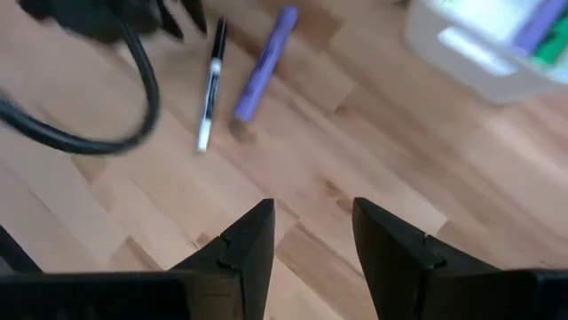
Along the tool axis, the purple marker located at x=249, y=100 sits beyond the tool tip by eighteen centimetres.
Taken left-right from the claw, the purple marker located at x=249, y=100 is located five centimetres left.
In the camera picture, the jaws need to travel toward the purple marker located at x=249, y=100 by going up.
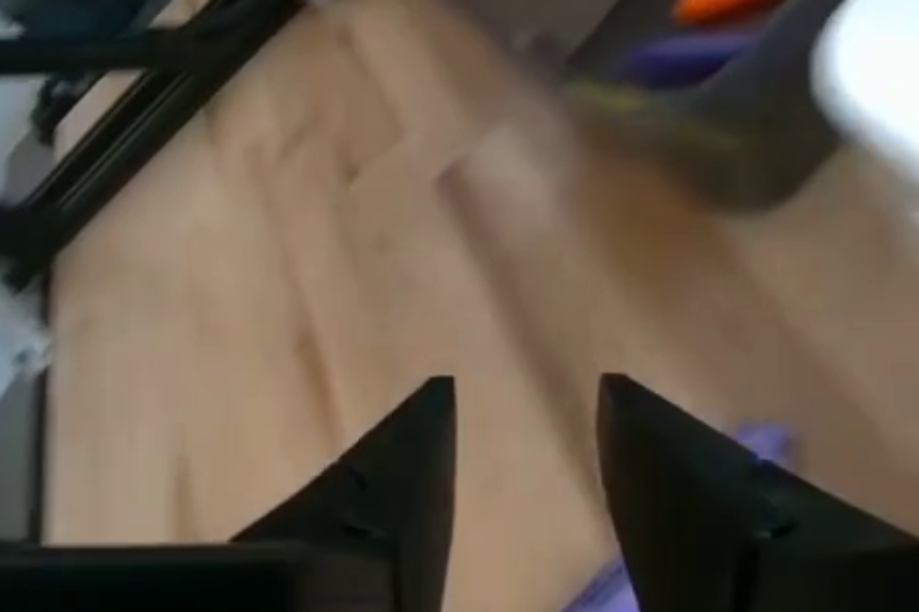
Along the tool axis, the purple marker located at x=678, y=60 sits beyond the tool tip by seventeen centimetres.
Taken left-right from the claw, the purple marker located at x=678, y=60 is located seven centimetres right.
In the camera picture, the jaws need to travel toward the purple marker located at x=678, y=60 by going up.
